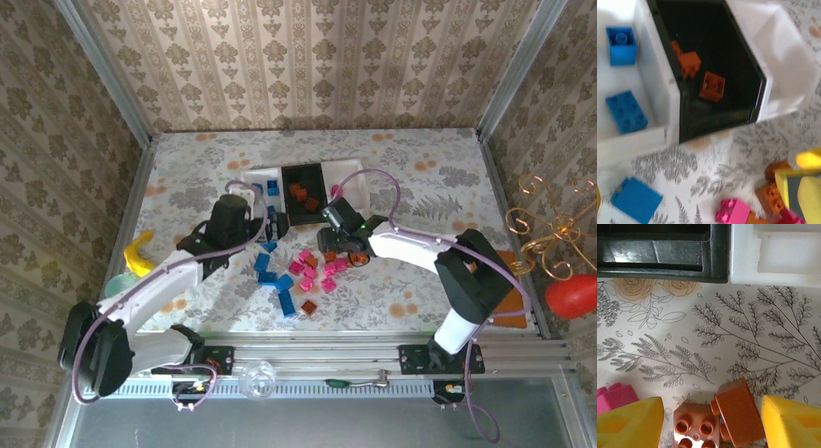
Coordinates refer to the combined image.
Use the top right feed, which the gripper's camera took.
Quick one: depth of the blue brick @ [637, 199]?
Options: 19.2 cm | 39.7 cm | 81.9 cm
19.2 cm
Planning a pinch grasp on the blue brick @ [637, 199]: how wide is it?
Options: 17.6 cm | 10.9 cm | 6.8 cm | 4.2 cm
4.2 cm
